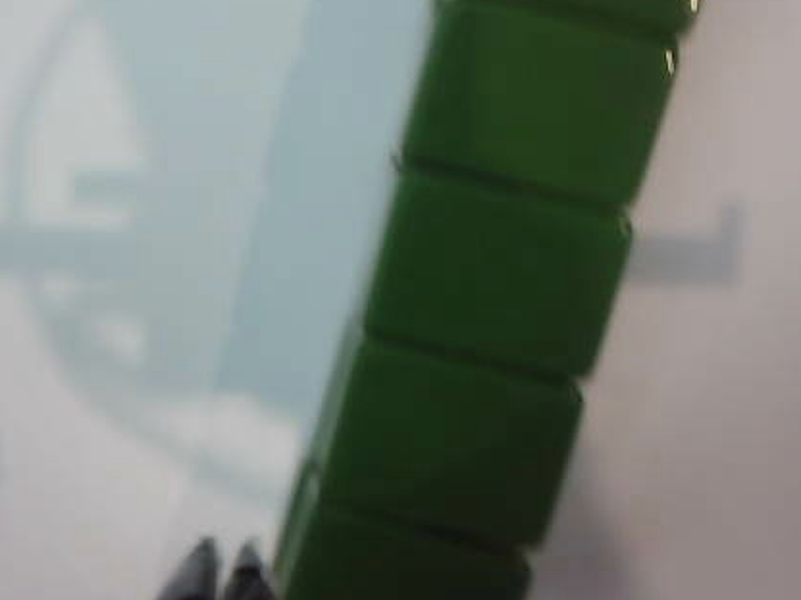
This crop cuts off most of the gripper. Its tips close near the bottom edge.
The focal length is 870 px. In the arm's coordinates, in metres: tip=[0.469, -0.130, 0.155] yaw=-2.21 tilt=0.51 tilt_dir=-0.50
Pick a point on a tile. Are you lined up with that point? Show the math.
Tile: at (536, 99)
Going straight down, the gripper lands at: (302, 395)
Offset right in the image ≈ 0.044 m
Offset up in the image ≈ 0.064 m
Image right, in the arm's axes = (cos(yaw), sin(yaw)) = (cos(-2.21), sin(-2.21)) = (-0.597, -0.803)
Image up, in the arm's axes = (-sin(yaw), cos(yaw)) = (0.803, -0.597)
Move = offset right · image right + offset up · image up = 0.044 · (-0.597, -0.803) + 0.064 · (0.803, -0.597) = (0.025, -0.074) m
Goal = tip + move = (0.469, -0.130) + (0.025, -0.074) = (0.494, -0.204) m
Length of the move = √(0.025² + (-0.074)²) = 0.078 m
Lined up (within 0.02 m)? 0.078 ≥ 0.02, so no
